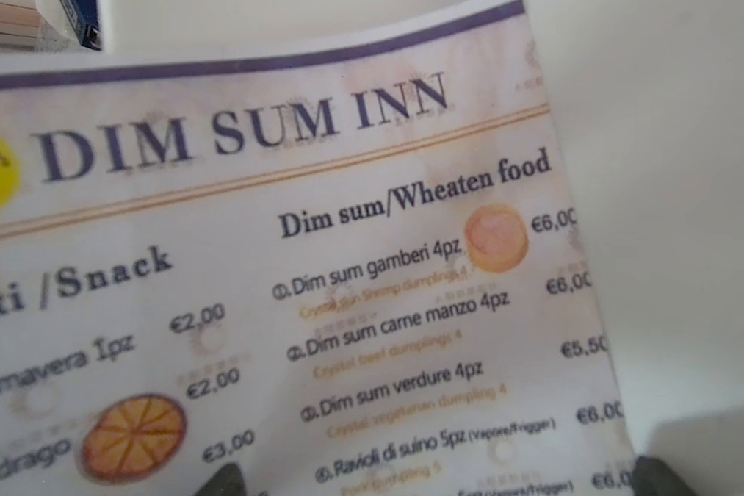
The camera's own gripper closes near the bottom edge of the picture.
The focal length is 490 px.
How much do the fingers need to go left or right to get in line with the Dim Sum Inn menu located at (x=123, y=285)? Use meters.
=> 0.060 m to the left.
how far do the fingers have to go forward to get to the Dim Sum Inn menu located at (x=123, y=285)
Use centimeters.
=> Roughly 1.3 cm.
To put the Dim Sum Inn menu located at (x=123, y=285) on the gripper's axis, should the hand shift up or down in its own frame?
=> Up.
